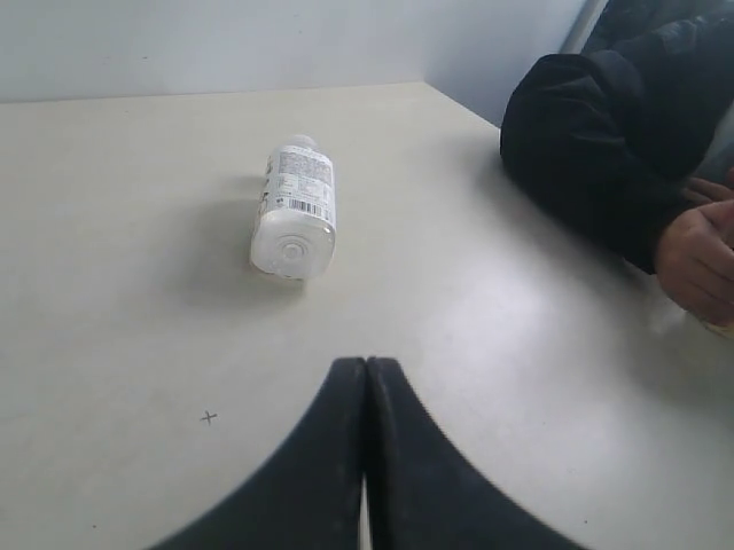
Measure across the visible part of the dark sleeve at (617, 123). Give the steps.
Actual size ≈ 28.7 cm
Edges: (561, 219), (678, 22)
Size in the image = √((678 − 561)² + (219 − 22)²) = 229 px
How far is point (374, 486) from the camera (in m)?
0.094
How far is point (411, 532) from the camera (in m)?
0.061
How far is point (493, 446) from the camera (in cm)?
38.6
